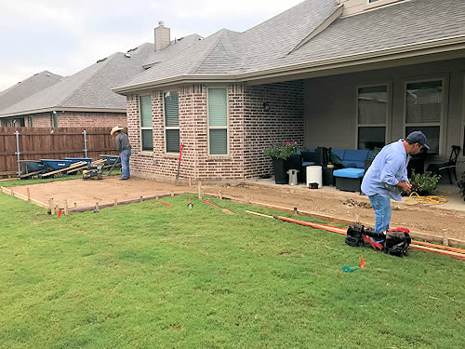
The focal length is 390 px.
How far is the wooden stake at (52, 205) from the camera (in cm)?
749.2
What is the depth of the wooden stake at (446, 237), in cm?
511.7
